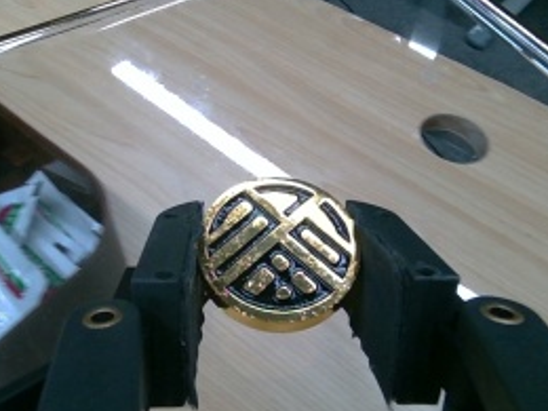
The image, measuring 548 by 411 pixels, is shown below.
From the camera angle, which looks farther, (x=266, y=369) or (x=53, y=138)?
(x=53, y=138)

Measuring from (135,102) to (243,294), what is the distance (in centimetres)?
28.4

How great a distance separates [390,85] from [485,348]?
0.338 meters

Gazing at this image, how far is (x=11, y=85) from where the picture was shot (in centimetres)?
33.5

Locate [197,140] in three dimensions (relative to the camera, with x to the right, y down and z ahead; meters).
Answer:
(-0.055, -0.046, 0.321)

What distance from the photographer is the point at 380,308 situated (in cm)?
8.3

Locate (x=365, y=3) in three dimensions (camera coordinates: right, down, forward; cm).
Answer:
(30.7, -68.7, 158.3)

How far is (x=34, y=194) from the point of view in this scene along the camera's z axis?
0.746 feet

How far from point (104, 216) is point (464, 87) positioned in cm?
30.7

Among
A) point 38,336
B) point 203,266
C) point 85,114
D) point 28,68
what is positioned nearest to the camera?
point 203,266

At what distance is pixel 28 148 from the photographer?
0.248 m

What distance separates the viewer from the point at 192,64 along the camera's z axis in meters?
0.369

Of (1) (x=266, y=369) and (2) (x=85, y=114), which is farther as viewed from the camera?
(2) (x=85, y=114)

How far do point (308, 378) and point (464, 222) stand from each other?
145 millimetres

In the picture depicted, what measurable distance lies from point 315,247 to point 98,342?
0.046 metres

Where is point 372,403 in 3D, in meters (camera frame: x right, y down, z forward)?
(0.048, 0.098, 0.231)

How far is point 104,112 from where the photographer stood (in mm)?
328

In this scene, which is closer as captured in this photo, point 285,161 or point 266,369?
point 266,369

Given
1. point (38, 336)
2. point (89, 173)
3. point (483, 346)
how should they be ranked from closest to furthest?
point (483, 346) → point (38, 336) → point (89, 173)

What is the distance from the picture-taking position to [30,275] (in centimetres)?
18.5

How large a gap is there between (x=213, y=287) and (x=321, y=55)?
33.6 centimetres

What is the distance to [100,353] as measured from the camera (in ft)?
0.193

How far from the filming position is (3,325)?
181mm
